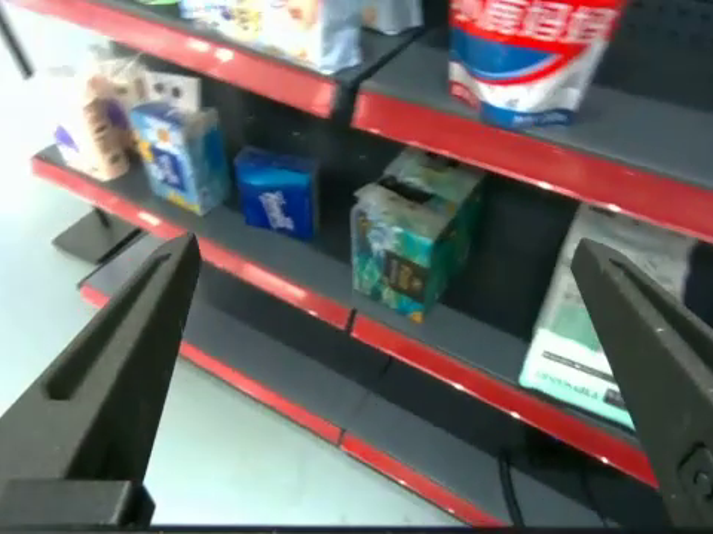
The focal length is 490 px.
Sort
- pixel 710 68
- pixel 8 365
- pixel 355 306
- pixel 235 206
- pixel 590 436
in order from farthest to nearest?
pixel 8 365, pixel 235 206, pixel 355 306, pixel 590 436, pixel 710 68

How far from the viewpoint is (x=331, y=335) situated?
3.825ft

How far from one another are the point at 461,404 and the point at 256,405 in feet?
1.548

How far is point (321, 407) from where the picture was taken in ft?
3.421

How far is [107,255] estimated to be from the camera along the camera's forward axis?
1396mm

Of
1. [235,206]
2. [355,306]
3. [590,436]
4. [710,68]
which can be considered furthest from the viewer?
[235,206]

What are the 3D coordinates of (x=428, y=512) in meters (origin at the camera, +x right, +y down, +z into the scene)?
(0.150, 0.513, 1.012)

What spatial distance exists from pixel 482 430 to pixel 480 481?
0.105m

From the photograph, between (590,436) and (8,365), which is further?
(8,365)

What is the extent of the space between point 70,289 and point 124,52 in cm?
71.2

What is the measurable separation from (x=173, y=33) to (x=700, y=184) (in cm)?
59.0

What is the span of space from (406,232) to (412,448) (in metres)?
0.536

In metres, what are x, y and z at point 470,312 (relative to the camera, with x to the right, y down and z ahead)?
(0.187, 0.075, 0.808)

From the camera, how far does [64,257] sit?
4.608 ft

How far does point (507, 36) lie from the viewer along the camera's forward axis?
429mm

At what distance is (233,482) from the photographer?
1052 millimetres

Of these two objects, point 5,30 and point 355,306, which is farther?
point 5,30

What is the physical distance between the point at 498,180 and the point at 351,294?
0.309 meters

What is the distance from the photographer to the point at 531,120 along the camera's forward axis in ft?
1.527

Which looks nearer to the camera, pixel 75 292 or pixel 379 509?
pixel 379 509

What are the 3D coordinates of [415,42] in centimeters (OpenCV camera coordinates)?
(7.2, -27.7, 60.6)

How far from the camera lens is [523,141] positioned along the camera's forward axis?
46.4cm

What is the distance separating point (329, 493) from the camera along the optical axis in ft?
3.396
